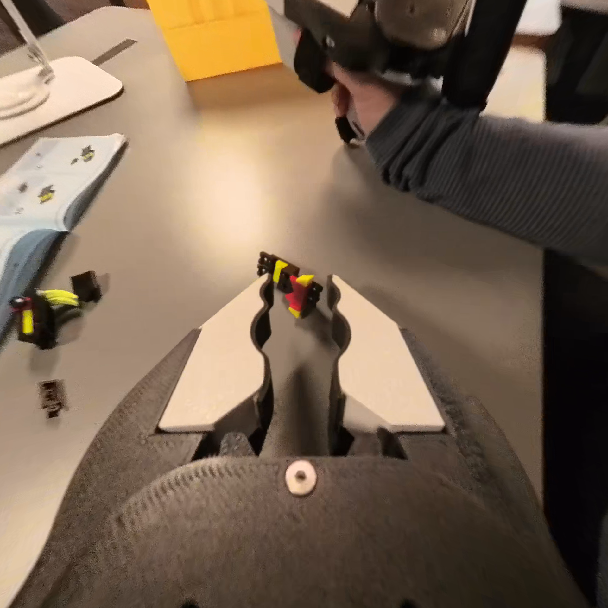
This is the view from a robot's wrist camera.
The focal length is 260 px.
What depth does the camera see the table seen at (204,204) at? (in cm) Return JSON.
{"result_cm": 23.0}
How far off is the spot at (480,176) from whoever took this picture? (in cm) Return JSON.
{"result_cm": 18.3}
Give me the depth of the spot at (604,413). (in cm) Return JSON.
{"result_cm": 21.1}
